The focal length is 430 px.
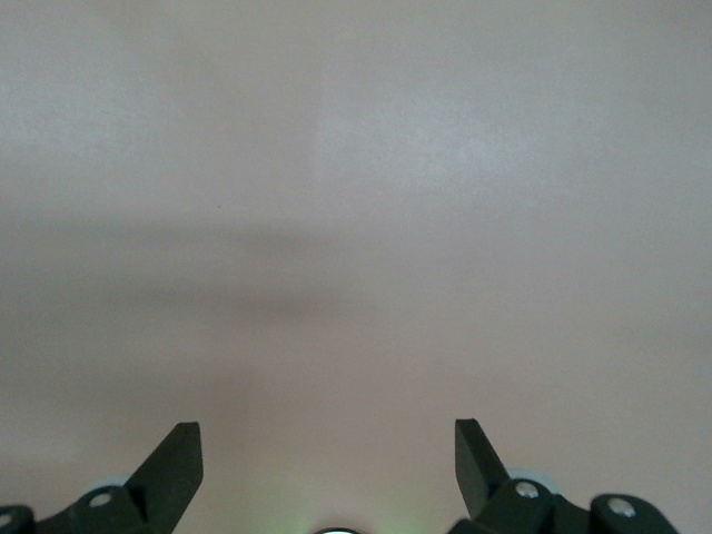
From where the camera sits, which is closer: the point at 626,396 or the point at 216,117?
the point at 216,117

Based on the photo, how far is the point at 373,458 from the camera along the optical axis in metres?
0.68

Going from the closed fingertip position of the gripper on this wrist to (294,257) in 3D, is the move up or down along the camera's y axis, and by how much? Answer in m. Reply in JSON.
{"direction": "up", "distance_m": 0.076}

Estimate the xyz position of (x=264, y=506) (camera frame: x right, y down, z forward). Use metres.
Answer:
(-0.155, 0.392, 0.703)

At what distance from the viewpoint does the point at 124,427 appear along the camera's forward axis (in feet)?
2.21

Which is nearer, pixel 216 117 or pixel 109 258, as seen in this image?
pixel 216 117

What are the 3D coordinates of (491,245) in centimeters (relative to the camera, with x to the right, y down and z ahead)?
(18.8, -3.3, 61.2)

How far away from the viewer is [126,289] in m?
0.63

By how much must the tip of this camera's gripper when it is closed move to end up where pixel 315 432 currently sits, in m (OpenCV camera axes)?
(-0.057, 0.197, 0.510)

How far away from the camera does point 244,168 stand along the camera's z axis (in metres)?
0.59

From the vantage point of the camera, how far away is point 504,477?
4.45 inches

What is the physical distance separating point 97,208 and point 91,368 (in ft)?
0.81

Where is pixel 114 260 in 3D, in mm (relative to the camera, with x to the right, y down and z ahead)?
(-355, -11, 620)

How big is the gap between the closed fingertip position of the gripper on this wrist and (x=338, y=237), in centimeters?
45.9

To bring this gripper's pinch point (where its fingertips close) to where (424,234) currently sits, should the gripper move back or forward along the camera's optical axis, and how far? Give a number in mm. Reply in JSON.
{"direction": "forward", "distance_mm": 446}

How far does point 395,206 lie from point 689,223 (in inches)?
16.38

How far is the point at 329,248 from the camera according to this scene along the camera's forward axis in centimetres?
61.5

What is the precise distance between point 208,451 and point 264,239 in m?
0.36

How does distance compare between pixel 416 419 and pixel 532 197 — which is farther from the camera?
pixel 416 419

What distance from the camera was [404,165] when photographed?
59.0 cm

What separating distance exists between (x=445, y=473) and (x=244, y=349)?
37.6 centimetres

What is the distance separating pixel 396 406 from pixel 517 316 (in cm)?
22.9

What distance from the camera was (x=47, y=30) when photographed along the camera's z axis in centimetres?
55.9

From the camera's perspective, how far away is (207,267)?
2.039ft

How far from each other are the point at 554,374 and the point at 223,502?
569 mm
